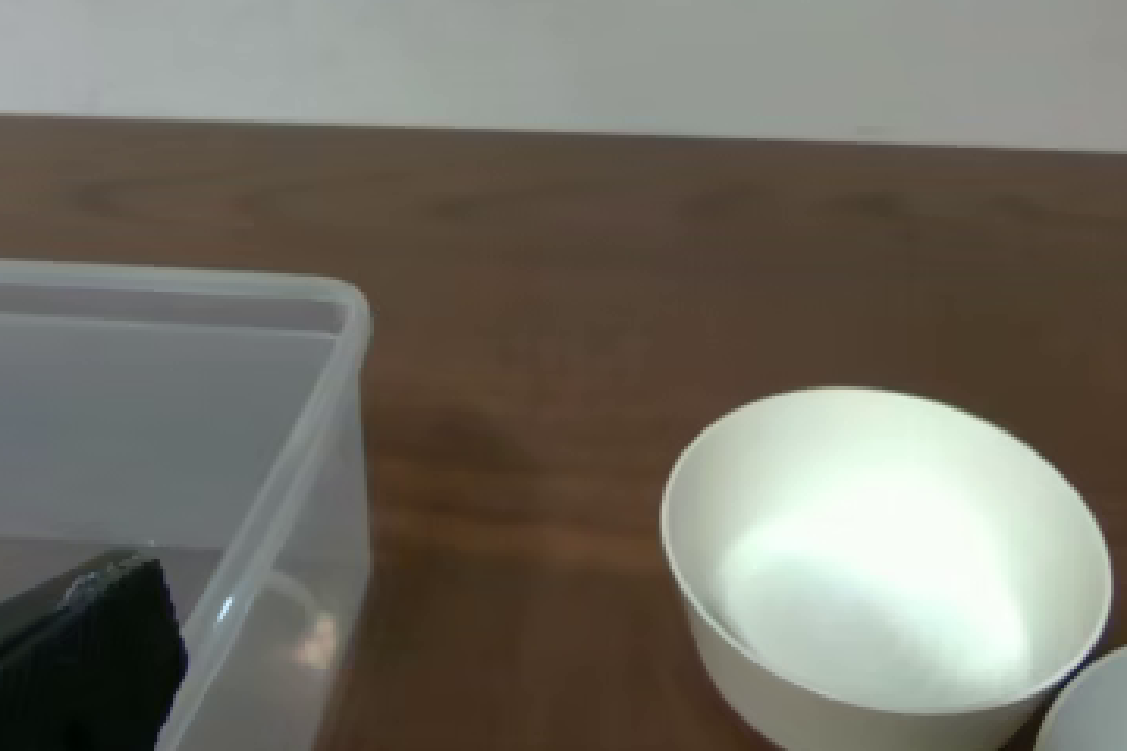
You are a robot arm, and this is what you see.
Compared with 50 millimetres, is the container at (883, 542) narrower? (yes/no)
Answer:
No
which way should the container at (883, 542) move sideways to be horizontally centered in the image? one word please.
Answer:
Left
